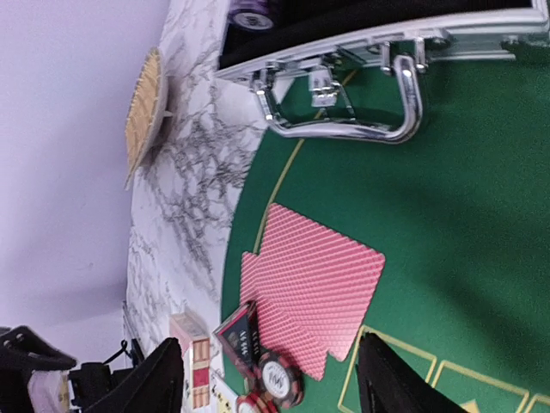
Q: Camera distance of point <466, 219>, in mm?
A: Depth: 99 mm.
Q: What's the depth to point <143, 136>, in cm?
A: I'd say 44.7 cm.
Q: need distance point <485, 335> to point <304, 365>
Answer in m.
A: Looks like 0.110 m.
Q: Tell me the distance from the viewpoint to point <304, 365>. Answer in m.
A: 0.163 m, roughly.
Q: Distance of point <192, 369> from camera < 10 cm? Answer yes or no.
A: no
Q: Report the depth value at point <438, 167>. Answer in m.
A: 0.109 m, roughly.
